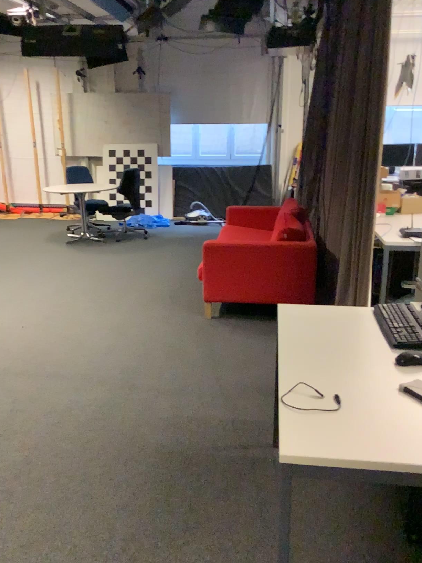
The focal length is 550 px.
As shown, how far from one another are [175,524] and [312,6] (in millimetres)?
3248

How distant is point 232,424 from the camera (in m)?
2.90

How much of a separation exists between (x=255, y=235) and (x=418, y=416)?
2993 millimetres

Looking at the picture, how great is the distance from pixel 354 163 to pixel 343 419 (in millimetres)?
2424

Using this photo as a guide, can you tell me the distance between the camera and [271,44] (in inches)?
154

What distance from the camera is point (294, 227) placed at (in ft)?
14.3

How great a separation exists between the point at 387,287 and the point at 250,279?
3.44ft

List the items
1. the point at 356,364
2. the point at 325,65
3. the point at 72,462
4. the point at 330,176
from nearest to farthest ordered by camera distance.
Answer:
the point at 356,364, the point at 72,462, the point at 325,65, the point at 330,176

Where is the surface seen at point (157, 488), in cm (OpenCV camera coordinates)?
(-23, 90, 237)

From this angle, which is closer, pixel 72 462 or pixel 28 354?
pixel 72 462

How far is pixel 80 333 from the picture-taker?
409cm

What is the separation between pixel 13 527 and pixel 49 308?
8.71ft

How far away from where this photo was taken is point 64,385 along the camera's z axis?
10.9ft

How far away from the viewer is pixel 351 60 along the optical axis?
3.52 meters

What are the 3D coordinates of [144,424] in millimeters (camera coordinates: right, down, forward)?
(-349, 752, 2887)

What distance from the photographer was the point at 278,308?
2.46 m

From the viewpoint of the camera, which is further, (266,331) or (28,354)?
(266,331)

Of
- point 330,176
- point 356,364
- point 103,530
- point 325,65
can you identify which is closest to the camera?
point 356,364

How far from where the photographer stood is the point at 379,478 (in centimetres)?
215

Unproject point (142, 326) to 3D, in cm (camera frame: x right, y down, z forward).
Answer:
(-53, 34, 422)

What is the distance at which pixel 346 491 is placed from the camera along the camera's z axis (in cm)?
234

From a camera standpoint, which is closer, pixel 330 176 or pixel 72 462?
pixel 72 462

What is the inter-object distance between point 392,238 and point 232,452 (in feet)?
6.85
